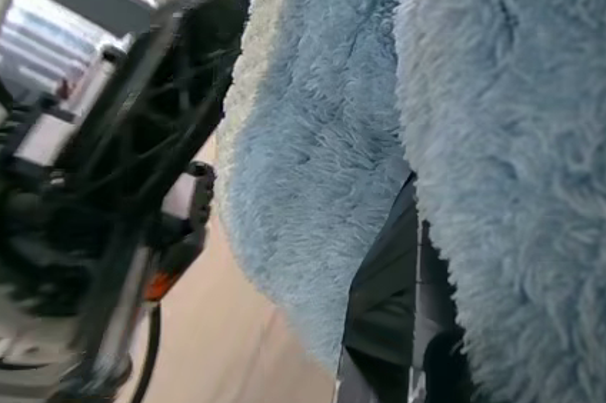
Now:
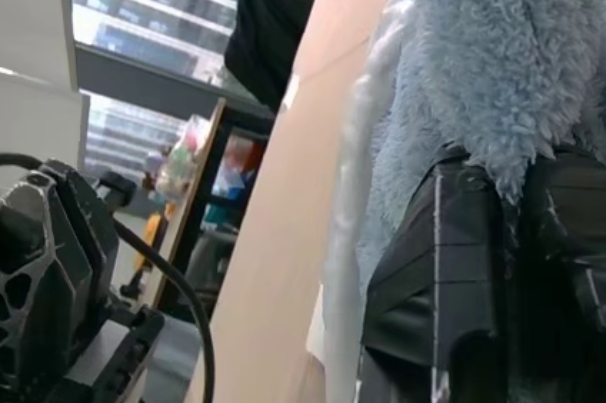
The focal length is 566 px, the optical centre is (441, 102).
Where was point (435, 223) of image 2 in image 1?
on the gripper
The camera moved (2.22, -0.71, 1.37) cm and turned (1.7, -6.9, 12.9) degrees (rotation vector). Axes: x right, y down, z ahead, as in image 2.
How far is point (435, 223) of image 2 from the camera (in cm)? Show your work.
Same point in image 1: it moves with the camera, so can't triangulate
Depth: about 6.5 cm
